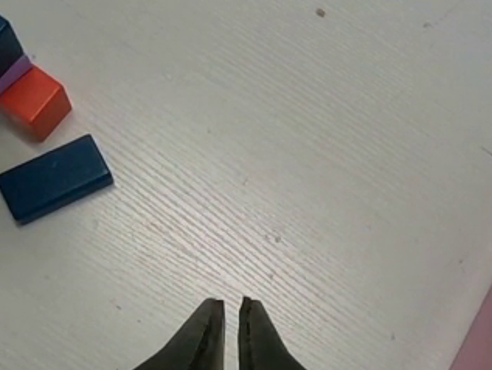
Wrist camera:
**Question:** Hey, how wide's the dark blue brick located at column 65, row 174?
**Answer:** about 31 mm

**Question:** Before I pick it up, is the red-orange block wider than 48 mm? Reply YES or NO.
**Answer:** NO

**Question:** Calculate the distance from the dark blue brick located at column 65, row 174 to the red-orange block located at column 34, row 101.
**Answer:** about 44 mm

**Question:** Length of the dark blue brick located at column 65, row 174 (longest side)?
**Answer:** about 58 mm

